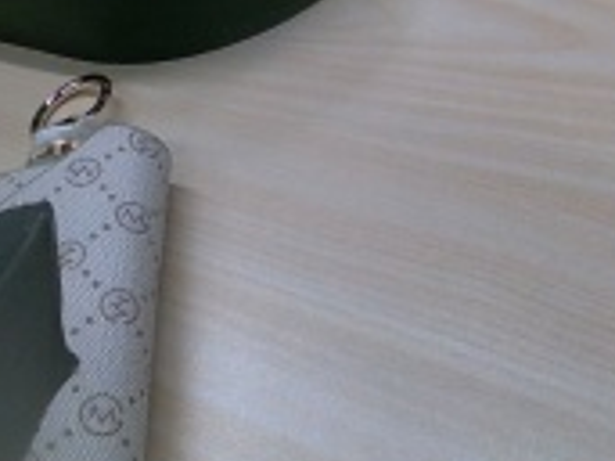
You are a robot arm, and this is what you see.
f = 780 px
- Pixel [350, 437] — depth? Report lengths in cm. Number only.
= 16.5
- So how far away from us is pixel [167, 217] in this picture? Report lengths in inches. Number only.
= 8.2
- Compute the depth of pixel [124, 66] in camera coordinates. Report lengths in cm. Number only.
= 24.8
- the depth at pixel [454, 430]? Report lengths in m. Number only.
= 0.161
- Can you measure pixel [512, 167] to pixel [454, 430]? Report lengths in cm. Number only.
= 6.9
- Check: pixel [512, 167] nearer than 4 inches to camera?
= nope
